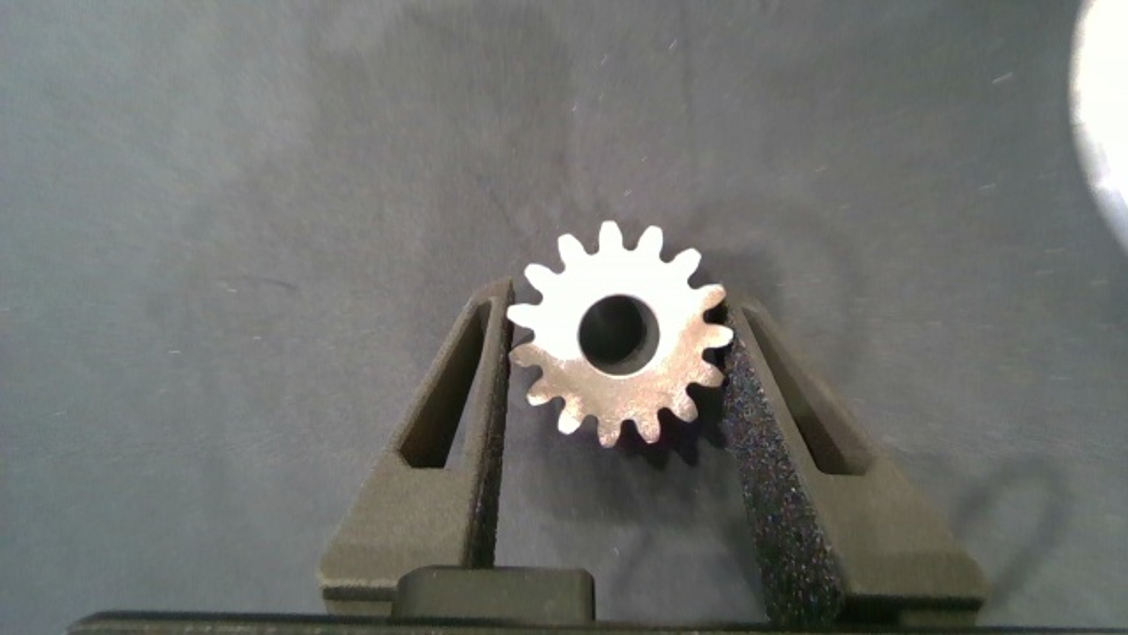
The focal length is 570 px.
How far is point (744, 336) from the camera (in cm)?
10.4
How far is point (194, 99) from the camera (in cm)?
15.0
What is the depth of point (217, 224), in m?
0.150
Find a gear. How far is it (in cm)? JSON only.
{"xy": [631, 376], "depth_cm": 11.4}
